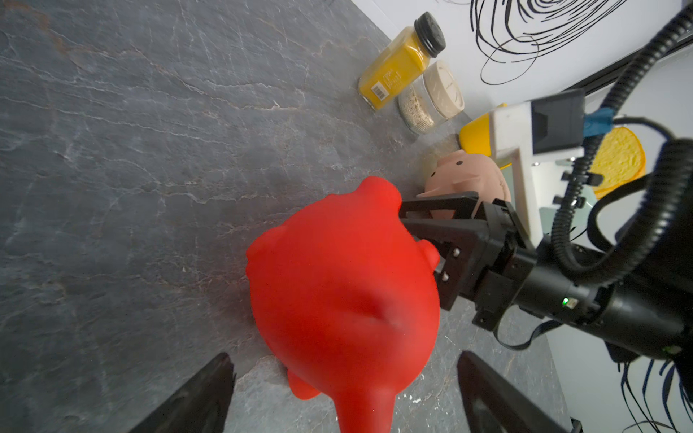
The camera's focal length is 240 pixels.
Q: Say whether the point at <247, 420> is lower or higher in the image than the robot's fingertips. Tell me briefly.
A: In the image, the point at <247, 420> appears lower than the robot's fingertips.
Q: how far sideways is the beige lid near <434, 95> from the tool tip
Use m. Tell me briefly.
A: From here, 0.131 m to the right.
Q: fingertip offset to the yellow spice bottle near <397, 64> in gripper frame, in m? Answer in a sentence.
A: The move is 0.064 m to the right, 0.112 m up and 0.273 m forward.
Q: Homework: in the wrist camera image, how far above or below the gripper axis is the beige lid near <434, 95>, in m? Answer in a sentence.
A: You need 0.078 m up.
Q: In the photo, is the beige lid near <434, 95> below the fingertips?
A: No.
